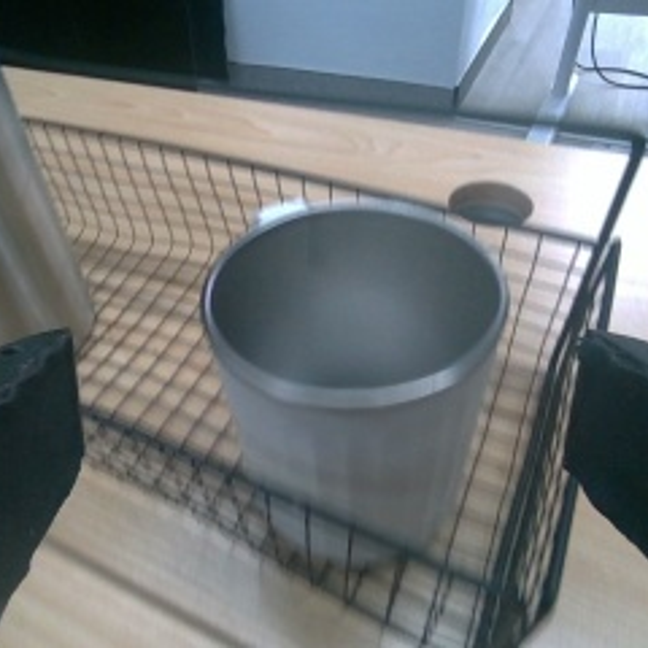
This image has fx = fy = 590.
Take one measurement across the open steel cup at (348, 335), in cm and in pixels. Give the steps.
Real span ≈ 10.0 cm
Edges: (304, 498), (384, 204)
Span in the image = √((384 - 304)² + (498 - 204)²) = 305 px
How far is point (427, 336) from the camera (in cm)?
21.8
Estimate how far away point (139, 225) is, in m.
0.382
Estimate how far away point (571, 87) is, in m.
1.818
